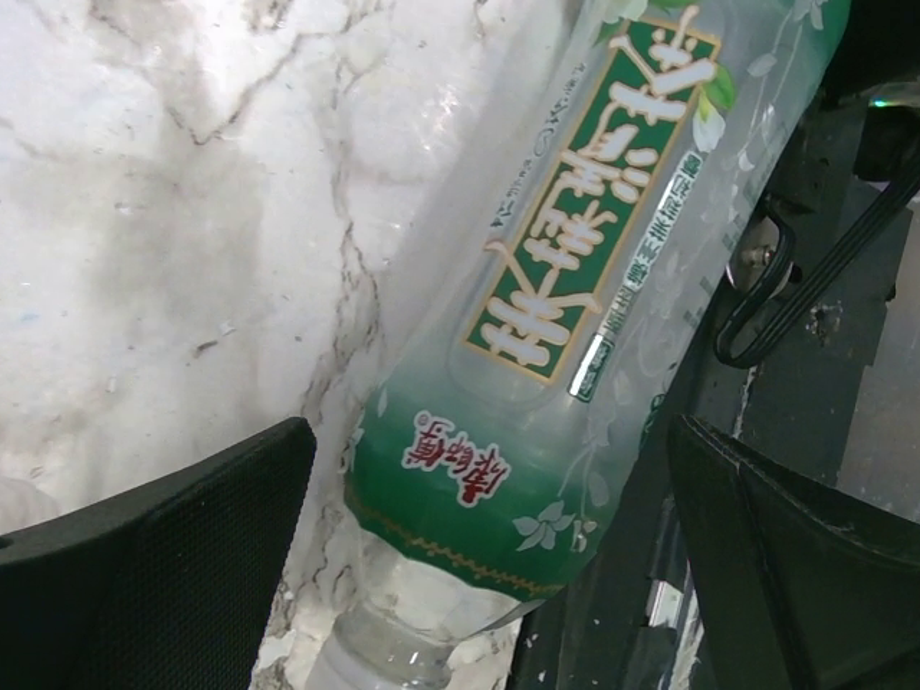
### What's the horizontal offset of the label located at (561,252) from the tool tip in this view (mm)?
For the label located at (561,252): 16 millimeters to the right.

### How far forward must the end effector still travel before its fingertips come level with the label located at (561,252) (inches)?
Still 0.7 inches.

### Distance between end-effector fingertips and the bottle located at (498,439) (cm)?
My estimate: 2.7 centimeters.

